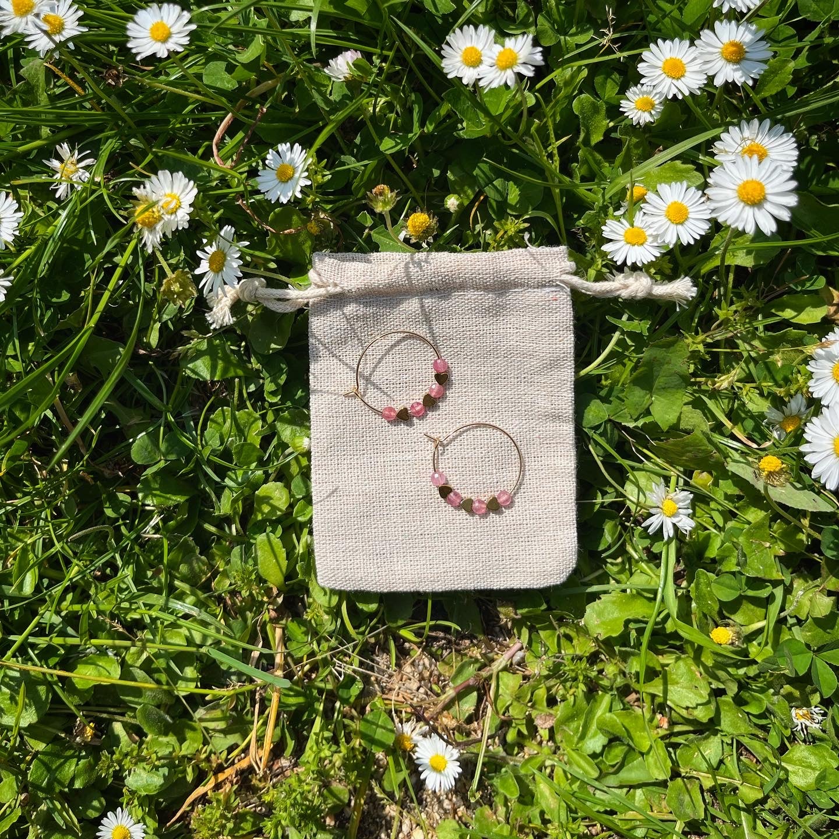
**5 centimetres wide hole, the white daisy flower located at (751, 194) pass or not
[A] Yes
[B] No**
A

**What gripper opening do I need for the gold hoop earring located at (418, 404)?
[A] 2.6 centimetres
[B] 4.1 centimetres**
A

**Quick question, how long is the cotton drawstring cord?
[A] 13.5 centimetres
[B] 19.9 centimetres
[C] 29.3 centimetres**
A

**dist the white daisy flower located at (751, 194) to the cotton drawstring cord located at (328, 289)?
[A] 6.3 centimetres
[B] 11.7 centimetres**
B

